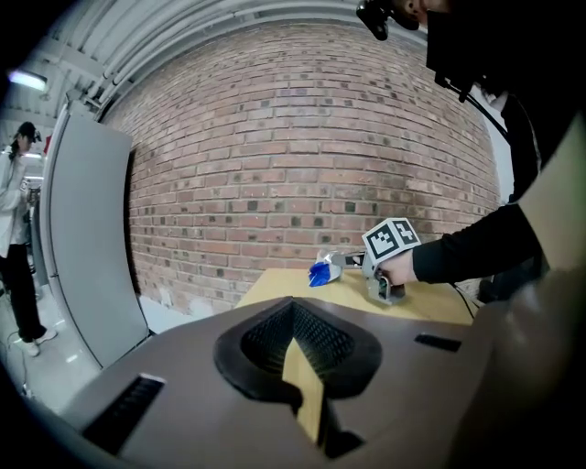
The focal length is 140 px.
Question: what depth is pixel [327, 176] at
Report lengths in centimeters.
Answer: 49.7 cm from the camera.

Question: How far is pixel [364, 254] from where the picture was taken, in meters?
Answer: Approximately 0.282 m.

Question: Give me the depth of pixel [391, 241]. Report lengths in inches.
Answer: 8.5 in, roughly.

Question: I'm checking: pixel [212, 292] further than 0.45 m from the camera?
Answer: yes

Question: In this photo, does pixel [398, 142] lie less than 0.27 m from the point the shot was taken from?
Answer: no

